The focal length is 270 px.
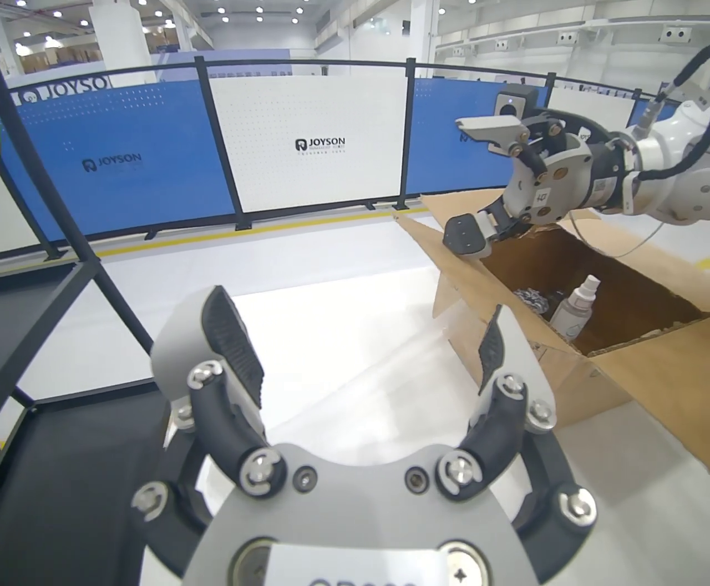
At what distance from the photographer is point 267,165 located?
2.062 metres

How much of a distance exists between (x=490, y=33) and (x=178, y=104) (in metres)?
5.747

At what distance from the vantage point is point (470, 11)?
4193 millimetres

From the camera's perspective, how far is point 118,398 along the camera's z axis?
0.615 m

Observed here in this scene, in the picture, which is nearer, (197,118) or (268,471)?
(268,471)

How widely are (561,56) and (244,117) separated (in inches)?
221.09

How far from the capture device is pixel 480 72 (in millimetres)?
2093

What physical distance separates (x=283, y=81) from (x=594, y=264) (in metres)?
2.176

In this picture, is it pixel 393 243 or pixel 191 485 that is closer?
pixel 191 485

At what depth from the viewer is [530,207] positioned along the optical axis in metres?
0.230

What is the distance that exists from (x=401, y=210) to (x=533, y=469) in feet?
8.627

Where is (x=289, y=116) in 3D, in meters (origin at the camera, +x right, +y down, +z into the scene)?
(-0.527, -1.308, 1.911)

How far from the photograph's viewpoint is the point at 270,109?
1.851 meters

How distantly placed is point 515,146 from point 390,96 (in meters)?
2.320

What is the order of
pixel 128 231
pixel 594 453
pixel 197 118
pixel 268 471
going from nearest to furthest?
1. pixel 268 471
2. pixel 594 453
3. pixel 197 118
4. pixel 128 231

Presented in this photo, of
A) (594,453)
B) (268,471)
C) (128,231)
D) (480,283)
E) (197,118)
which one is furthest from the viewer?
(128,231)

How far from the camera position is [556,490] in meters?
0.061

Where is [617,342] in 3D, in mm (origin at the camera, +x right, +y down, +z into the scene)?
(407, 79, 397)

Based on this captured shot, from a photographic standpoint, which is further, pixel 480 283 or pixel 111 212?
pixel 111 212

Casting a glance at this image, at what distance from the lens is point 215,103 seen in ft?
5.694

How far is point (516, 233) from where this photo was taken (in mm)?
256

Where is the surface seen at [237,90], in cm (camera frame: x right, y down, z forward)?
(-83.9, -138.2, 172.9)

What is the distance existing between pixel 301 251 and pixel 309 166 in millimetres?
760
